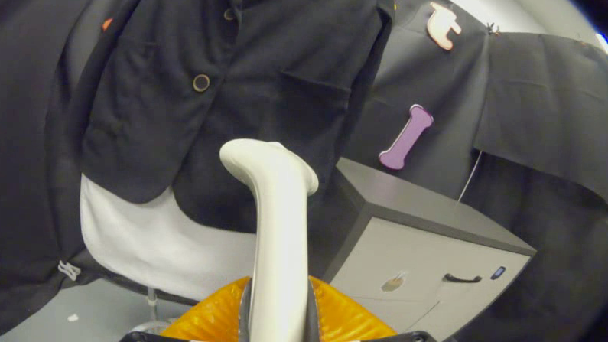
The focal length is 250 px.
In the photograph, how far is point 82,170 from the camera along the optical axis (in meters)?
0.276

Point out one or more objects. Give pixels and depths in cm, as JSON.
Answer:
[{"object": "dark jacket", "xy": [238, 70], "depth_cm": 28.5}, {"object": "garment steamer", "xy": [278, 237], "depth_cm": 13.2}, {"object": "white form", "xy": [154, 237], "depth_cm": 31.9}, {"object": "grey cabinet", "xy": [429, 245], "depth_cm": 31.1}]

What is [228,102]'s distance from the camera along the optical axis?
29.1cm

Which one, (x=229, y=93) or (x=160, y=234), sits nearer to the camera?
(x=229, y=93)

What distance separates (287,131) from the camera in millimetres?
315

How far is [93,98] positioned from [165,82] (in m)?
0.144

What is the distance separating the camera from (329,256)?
30.2 centimetres

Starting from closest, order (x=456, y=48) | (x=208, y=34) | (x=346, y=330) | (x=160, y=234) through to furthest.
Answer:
(x=346, y=330)
(x=208, y=34)
(x=160, y=234)
(x=456, y=48)

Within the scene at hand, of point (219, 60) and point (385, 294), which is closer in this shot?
point (219, 60)

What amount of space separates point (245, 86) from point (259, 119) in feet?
0.170

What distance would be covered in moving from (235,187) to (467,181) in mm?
1030

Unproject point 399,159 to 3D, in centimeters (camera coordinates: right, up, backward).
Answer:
(37.7, 5.6, -93.7)

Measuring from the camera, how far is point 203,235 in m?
0.330

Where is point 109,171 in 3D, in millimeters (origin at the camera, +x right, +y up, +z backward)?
(-274, 5, -279)

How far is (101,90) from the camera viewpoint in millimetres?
252

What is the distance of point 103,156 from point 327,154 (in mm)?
323

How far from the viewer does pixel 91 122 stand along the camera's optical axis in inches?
10.30

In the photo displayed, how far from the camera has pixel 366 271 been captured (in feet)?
0.998
